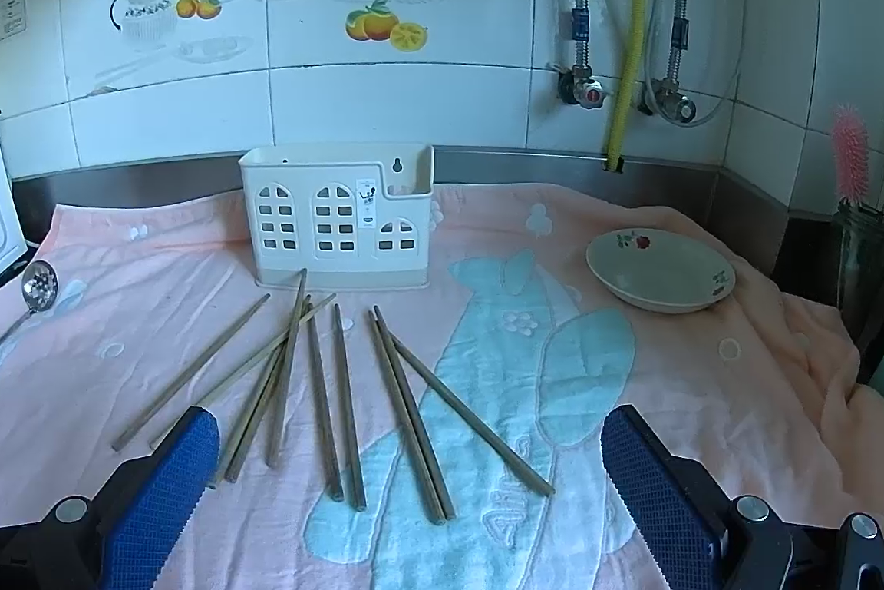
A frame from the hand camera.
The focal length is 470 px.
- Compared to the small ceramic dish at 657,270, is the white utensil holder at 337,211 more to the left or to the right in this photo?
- Left.
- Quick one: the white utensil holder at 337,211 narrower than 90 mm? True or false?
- False.
